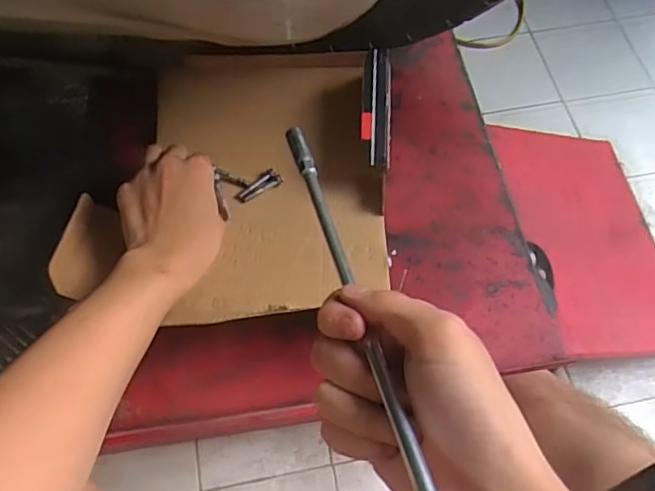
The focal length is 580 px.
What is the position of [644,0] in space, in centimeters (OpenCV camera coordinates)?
(63.6, -49.1, 115.4)

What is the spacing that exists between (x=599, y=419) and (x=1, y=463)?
0.382m

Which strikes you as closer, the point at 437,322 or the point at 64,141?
the point at 437,322

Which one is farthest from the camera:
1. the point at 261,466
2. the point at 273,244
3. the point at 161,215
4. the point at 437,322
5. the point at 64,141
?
the point at 261,466

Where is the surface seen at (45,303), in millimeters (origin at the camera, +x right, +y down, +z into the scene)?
(-216, 44, 441)

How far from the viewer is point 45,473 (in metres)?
0.273

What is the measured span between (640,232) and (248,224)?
2.487 feet

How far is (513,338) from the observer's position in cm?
46.4

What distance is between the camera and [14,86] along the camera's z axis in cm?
58.6

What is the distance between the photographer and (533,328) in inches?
18.28

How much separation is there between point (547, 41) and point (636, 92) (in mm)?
197

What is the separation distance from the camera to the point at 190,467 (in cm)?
85.0

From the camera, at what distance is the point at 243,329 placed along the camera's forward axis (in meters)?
0.466

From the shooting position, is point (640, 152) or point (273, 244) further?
point (640, 152)

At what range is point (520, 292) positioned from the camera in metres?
0.476

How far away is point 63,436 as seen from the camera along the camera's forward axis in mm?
286

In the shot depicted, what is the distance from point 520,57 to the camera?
3.658ft

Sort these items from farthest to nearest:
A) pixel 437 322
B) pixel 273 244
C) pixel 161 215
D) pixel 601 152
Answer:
pixel 601 152 → pixel 273 244 → pixel 161 215 → pixel 437 322

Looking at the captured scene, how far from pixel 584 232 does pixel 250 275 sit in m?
0.664

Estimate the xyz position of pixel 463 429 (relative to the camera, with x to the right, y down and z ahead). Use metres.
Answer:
(0.052, 0.071, 0.221)

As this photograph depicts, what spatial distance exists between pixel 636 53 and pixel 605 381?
0.655 meters

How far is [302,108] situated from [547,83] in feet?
2.517

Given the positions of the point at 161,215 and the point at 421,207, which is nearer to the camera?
the point at 161,215
